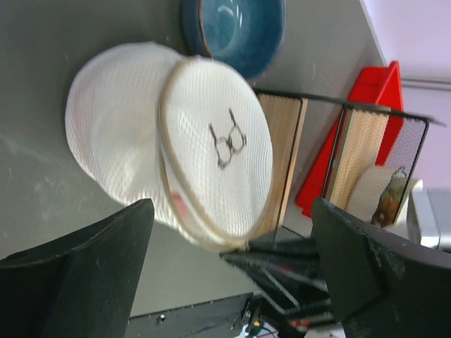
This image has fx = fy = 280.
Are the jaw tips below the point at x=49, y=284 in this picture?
no
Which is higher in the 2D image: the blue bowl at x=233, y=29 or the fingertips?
the blue bowl at x=233, y=29
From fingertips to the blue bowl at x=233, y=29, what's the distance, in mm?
304
